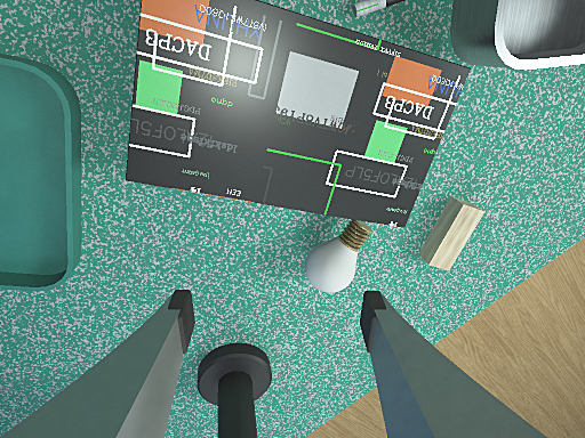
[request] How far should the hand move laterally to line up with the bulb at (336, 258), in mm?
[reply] Right: 54 mm.
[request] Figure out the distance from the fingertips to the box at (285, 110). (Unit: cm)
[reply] 19 cm.
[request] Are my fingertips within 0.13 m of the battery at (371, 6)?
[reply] No.
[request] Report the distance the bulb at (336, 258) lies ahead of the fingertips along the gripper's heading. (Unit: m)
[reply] 0.20 m.
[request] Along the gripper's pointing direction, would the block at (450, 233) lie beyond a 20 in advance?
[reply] No.
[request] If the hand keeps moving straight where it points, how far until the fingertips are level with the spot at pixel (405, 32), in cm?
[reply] 26 cm.
